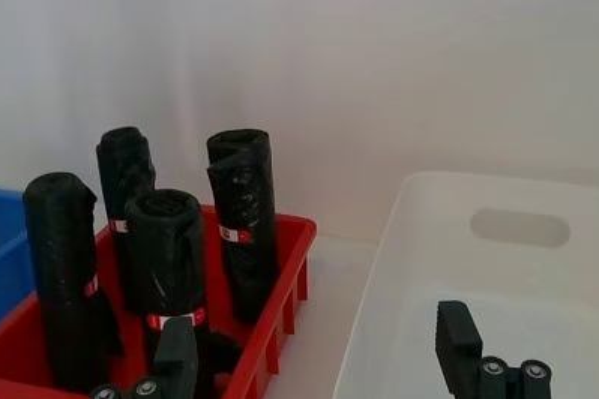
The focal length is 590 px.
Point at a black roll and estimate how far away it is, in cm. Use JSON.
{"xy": [239, 153], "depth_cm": 42.5}
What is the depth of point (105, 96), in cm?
64.2
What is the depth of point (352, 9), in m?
0.53
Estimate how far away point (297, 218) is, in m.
0.52
